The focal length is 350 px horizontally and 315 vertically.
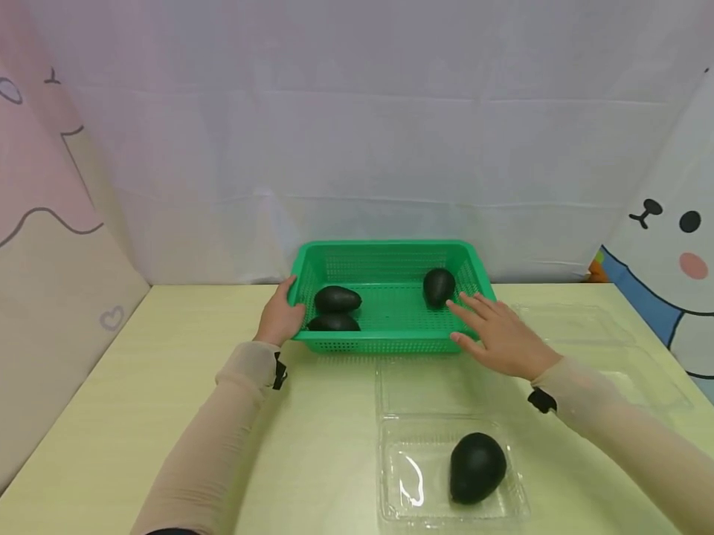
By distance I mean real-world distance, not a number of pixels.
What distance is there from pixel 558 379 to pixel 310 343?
14.69 inches

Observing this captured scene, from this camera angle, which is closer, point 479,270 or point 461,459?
point 461,459

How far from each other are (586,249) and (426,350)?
0.43 m

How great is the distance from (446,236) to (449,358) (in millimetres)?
267

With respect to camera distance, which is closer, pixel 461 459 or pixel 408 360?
pixel 461 459

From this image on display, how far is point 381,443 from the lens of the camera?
0.50 meters

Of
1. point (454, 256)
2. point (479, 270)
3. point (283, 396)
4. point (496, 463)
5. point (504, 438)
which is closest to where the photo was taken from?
point (496, 463)

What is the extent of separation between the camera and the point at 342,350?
60.0 cm

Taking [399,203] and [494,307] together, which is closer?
[494,307]

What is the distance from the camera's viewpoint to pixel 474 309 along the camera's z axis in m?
0.50

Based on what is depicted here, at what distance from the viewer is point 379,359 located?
605 mm

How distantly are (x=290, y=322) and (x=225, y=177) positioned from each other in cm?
30.6

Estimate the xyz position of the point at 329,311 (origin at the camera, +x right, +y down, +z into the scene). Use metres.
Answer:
(-0.050, 0.088, 0.639)

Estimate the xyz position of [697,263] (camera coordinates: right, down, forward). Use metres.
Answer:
(0.538, -0.008, 0.545)

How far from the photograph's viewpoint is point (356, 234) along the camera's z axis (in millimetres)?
696

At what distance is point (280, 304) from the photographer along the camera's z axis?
1.815ft

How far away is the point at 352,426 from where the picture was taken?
0.51 metres

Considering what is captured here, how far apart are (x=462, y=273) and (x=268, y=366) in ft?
1.34

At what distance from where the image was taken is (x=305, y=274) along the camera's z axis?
667 mm

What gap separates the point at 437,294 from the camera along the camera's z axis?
0.68 m

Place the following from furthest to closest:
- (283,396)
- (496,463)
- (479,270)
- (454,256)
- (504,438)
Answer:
(454,256)
(479,270)
(283,396)
(504,438)
(496,463)

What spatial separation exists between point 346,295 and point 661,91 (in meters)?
0.61

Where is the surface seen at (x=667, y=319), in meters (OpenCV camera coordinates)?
(0.539, 0.099, 0.601)
